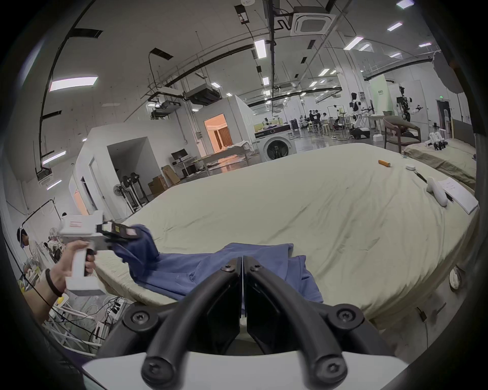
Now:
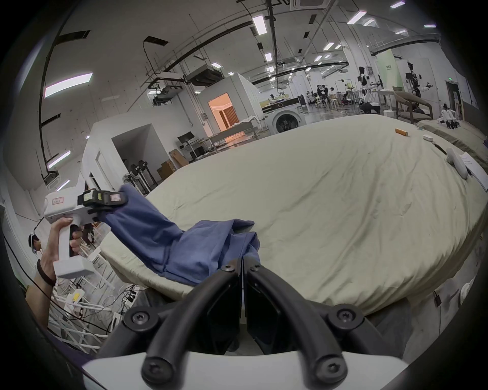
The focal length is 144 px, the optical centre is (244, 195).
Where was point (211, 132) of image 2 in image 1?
[204, 151]
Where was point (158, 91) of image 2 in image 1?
[158, 105]
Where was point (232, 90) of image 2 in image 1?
[228, 111]
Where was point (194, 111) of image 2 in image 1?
[190, 129]
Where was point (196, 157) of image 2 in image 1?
[187, 174]
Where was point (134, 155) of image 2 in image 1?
[127, 166]
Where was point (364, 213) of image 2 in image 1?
[331, 248]
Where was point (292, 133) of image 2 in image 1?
[282, 161]
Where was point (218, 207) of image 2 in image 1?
[205, 234]
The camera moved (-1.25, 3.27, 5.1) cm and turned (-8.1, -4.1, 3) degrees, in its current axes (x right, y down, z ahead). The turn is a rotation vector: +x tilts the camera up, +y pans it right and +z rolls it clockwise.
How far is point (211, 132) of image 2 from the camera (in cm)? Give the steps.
Same point in image 1: (204, 151)
Lens distortion: too large to triangulate
Depth by eye: about 688.0 cm
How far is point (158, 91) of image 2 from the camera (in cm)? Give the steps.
Same point in image 1: (158, 105)
Lens distortion: too large to triangulate
Depth by eye: about 454.1 cm
